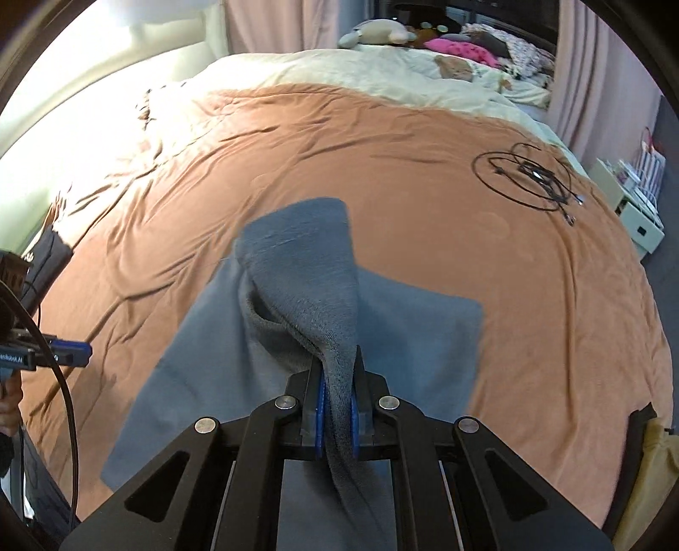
distance camera the spot at pixel (126, 324)
In millimeters, please. A rough figure will do.
About 233 millimetres

Can you see whether the spot at pixel (256, 212) or the spot at pixel (298, 436) is farther from the camera?
The spot at pixel (256, 212)

At what distance from the camera does the spot at pixel (239, 435) appear? In millimeters, please. A rough figure will do.
About 67 millimetres

Distance of the spot at pixel (312, 452) relative to the spot at pixel (126, 324)? In millimeters, please. A rough figure will do.
About 285 millimetres

Estimate depth: the spot at pixel (312, 452). In millimeters, please. A rough figure will do.
About 64 millimetres

Could you check which is nearer to the camera, the spot at pixel (513, 427) or the spot at pixel (145, 298)?
The spot at pixel (513, 427)

Roughly how far is the spot at pixel (298, 436) from the spot at pixel (513, 427) in the actual scene? In millimeters, please. A rough figure will do.
About 212 millimetres

